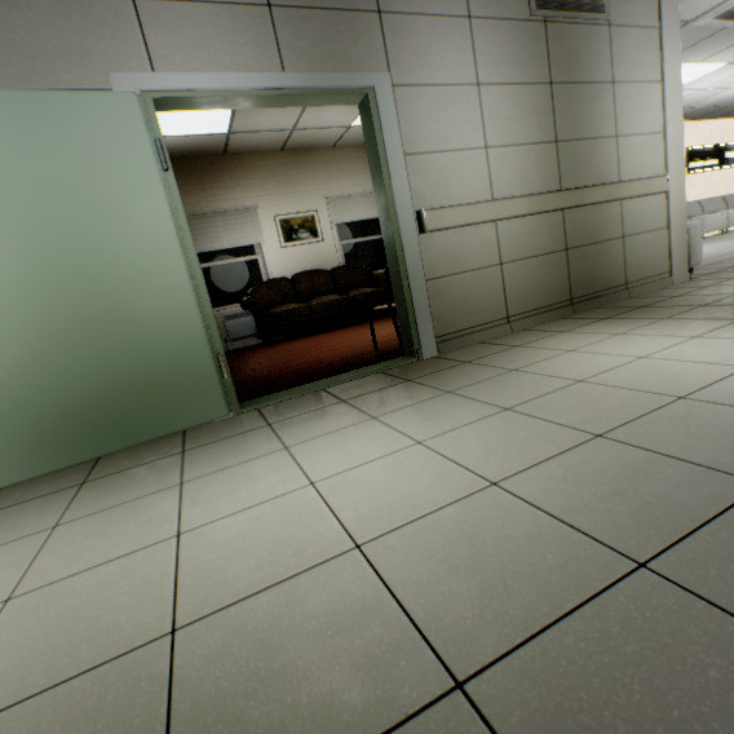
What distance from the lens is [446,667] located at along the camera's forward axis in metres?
0.78

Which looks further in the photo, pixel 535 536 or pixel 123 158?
pixel 123 158

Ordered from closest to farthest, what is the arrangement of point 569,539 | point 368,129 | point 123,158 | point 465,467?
point 569,539
point 465,467
point 123,158
point 368,129

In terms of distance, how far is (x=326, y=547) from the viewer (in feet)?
4.01

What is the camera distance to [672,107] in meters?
4.32

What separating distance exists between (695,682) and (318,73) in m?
3.53

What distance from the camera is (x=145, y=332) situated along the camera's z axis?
8.50 feet

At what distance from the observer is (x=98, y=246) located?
2446mm

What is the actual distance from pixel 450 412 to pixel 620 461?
878 millimetres

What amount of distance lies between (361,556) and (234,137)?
23.4 feet

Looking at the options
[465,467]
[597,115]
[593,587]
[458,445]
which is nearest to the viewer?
[593,587]

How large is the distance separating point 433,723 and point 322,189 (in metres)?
8.42

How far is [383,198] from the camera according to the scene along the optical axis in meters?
3.29

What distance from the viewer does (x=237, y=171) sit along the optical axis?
24.3ft

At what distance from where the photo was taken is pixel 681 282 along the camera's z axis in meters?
4.70

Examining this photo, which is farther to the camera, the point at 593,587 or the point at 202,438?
the point at 202,438

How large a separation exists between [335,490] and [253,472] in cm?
52

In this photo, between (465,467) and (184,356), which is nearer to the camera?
(465,467)

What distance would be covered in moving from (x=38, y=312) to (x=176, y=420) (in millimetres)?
954

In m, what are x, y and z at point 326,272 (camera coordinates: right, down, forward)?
(-0.76, -1.77, 7.78)

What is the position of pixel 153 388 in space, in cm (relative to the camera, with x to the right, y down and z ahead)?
(-135, 14, 264)

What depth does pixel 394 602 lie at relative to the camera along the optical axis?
3.15 ft

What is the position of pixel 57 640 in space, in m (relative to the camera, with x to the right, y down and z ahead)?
(-0.80, 0.71, 1.08)
